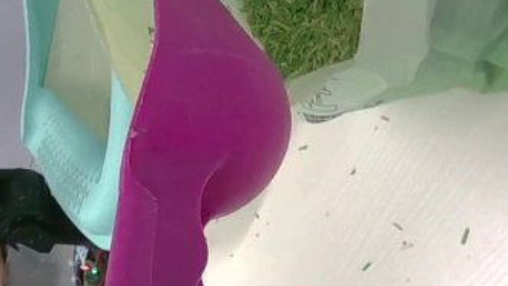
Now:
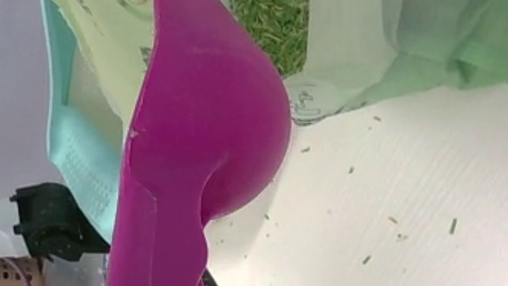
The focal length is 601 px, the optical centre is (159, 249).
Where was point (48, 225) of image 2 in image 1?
[24, 213]
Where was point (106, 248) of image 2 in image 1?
[81, 241]
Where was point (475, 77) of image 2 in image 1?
[499, 80]
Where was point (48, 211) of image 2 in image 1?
[26, 198]
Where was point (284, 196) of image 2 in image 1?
[277, 194]
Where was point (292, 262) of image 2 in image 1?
[283, 264]
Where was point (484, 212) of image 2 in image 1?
[500, 224]
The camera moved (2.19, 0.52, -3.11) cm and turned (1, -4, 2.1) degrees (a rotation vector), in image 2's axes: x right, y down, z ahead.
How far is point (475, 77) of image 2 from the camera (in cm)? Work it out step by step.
Match in image 1: (499, 80)
Lens distortion: small
With the camera's turn undone = (499, 80) rotated by (-1, 4, -2.1) degrees = (548, 71)
Shift in x = 548 - 475 = 73 px
Pixels from centre = 548 - 159 = 389 px
Depth = (focal length * move right - pixels from centre * move ahead) / shift = (601 * 2.19 - 389 * (-3.11)) / 73 = (1316.19 - (-1209.79)) / 73 = 2525.98 / 73 = 34.6 cm
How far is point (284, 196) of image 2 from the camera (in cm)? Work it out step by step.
Match in image 1: (277, 194)
Lens distortion: small
With the camera's turn undone = (277, 194) rotated by (-1, 4, -2.1) degrees = (319, 199)
Shift in x = 319 - 284 = 35 px
Pixels from centre = 319 - 159 = 160 px
Depth = (focal length * move right - pixels from centre * move ahead) / shift = (601 * 2.19 - 160 * (-3.11)) / 35 = (1316.19 - (-497.6)) / 35 = 1813.79 / 35 = 51.8 cm
